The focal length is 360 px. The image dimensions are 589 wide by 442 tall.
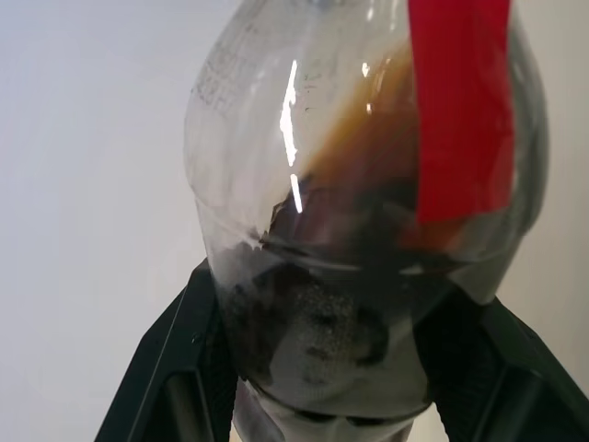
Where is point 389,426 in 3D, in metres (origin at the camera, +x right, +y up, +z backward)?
(0.019, -0.041, -0.073)

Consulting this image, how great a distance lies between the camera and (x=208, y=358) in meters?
0.065

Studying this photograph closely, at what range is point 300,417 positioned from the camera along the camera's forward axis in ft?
0.231

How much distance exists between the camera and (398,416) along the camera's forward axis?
7.2 centimetres

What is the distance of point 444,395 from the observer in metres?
0.077

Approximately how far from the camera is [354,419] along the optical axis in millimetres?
70

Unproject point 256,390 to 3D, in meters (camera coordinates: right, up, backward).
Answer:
(-0.008, -0.033, -0.072)

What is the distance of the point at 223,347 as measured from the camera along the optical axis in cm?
6.8

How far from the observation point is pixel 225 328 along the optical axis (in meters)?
0.066

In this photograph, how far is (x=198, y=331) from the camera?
0.216 feet

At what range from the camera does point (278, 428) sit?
0.077 metres

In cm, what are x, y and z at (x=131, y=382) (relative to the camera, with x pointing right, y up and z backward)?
(-2.7, -2.7, -6.0)
